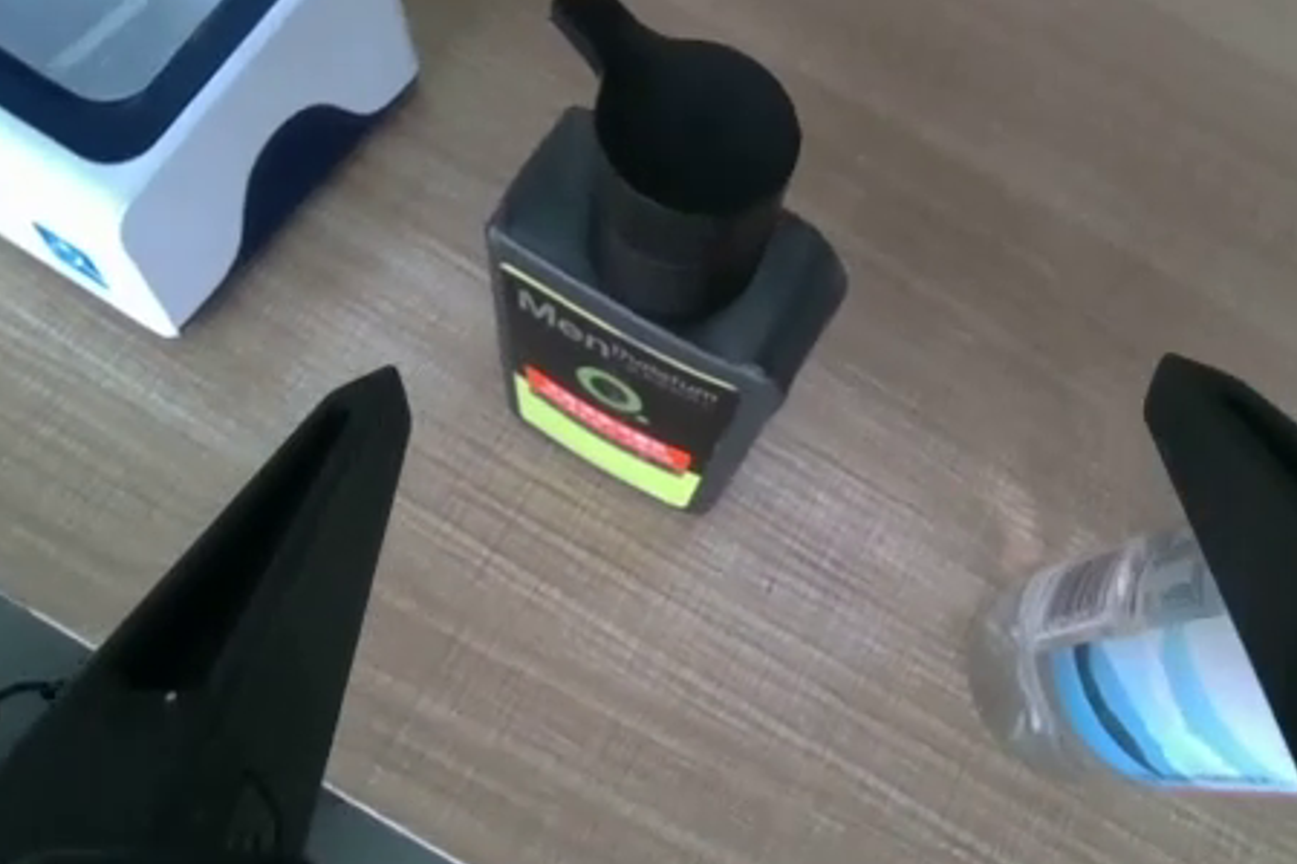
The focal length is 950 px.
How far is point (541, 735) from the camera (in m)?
0.24
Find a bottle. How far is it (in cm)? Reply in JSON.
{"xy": [1116, 689], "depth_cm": 19.0}
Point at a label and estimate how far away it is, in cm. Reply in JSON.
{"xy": [616, 400], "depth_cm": 20.0}
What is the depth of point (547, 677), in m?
0.24
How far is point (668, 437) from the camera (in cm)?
20.6
